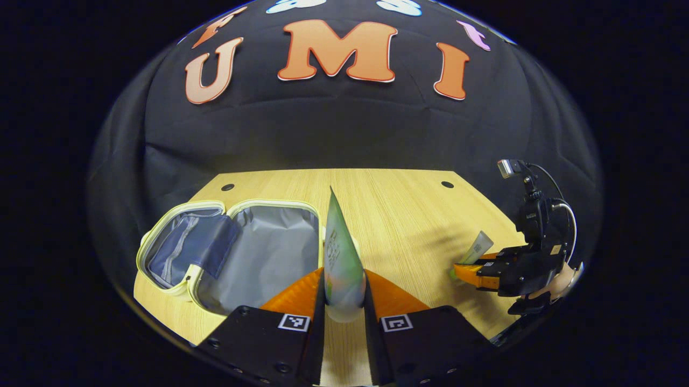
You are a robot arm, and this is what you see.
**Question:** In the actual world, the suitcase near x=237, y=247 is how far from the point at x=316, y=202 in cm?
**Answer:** 27.1

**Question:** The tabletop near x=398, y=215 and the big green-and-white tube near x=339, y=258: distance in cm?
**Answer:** 37.8

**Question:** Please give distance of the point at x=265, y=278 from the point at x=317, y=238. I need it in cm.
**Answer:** 14.9

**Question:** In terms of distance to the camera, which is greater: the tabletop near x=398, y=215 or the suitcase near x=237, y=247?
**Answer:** tabletop

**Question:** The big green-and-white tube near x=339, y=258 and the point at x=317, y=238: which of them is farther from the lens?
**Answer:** point at x=317, y=238

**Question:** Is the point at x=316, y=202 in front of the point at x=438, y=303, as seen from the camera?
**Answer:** No.

